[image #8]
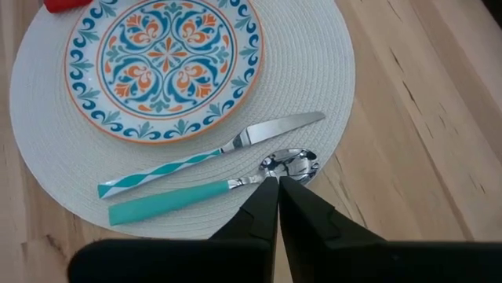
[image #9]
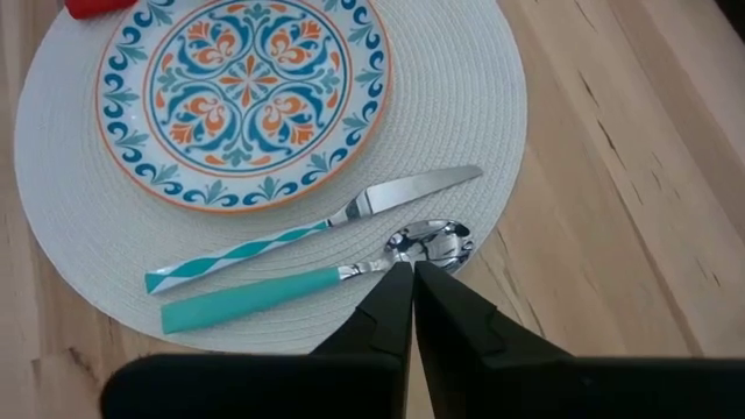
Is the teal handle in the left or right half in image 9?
left
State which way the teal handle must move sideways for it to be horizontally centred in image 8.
right
